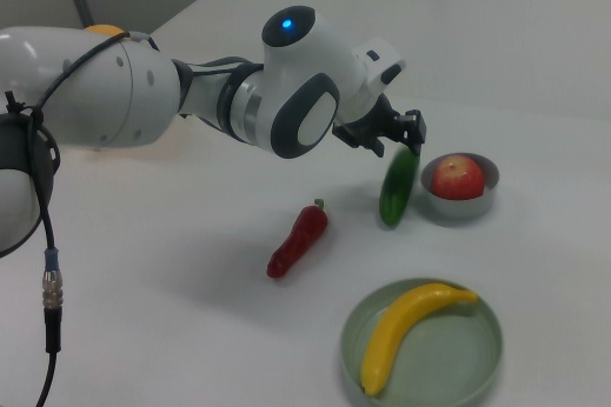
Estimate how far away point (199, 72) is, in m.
0.867
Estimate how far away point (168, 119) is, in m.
0.690
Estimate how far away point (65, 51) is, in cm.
61.2
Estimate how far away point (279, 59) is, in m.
0.832
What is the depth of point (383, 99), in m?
0.987
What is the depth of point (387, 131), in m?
1.031
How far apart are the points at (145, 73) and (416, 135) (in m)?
0.479
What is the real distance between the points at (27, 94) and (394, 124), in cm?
54.5
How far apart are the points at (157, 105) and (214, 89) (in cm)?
22.0
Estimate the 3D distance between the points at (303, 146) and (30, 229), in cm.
36.3
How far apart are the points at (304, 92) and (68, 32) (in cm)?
28.9
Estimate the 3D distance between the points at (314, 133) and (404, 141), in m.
0.235
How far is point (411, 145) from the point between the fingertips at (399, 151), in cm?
5.7
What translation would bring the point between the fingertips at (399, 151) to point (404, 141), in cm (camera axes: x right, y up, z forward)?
0.2, 1.6, -6.1
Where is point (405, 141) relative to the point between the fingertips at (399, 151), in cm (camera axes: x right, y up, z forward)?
0.3, 1.6, -6.2
